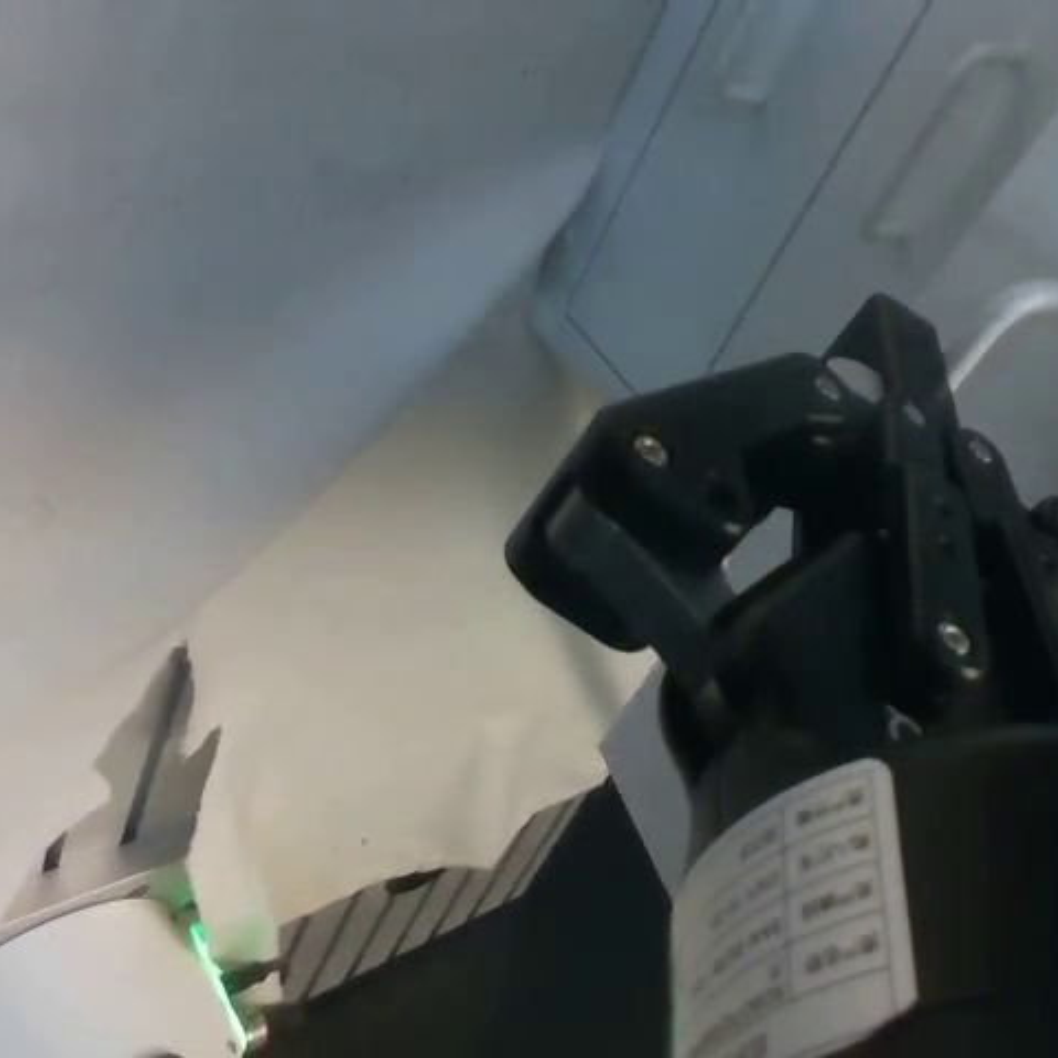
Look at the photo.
gripper aperture needed for the white curved handle @ (988, 67)?
24 millimeters.
What's the span of the white curved handle @ (988, 67) along its longest direction?
67 millimeters.
